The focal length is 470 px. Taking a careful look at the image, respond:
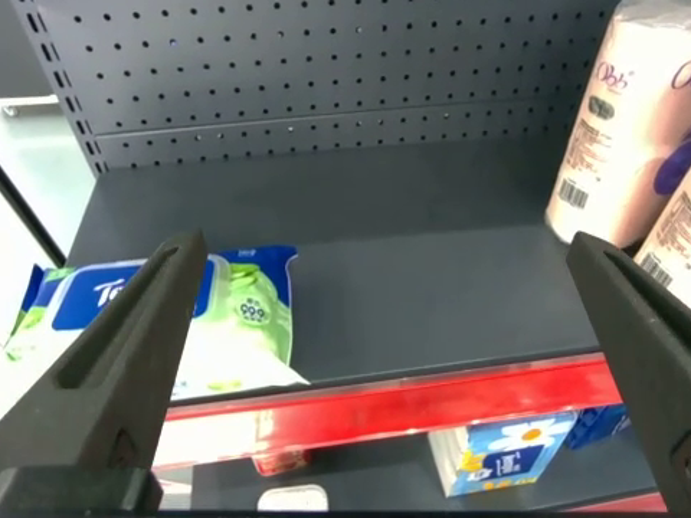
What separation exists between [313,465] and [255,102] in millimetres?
514

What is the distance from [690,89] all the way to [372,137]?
1.058ft

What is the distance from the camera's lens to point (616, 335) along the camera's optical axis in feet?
0.34

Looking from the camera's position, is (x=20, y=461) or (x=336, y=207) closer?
(x=20, y=461)

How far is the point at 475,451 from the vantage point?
1.811 feet

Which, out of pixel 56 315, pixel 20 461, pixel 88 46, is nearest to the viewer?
pixel 20 461

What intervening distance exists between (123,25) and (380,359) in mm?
389

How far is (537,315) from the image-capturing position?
1.262 ft

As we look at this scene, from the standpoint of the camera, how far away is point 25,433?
6.8 cm

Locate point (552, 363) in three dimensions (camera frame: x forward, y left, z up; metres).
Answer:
(0.339, -0.151, -0.077)

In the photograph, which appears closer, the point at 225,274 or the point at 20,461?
the point at 20,461

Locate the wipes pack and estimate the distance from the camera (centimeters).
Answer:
(241, 325), 29.7 centimeters

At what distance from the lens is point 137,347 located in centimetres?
8.7

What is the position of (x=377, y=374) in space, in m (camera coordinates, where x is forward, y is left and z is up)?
(0.335, -0.023, -0.083)

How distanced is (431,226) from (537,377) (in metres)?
0.18

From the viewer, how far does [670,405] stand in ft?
0.27

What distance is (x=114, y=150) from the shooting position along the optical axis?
0.52 m

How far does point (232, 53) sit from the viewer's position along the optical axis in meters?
0.48
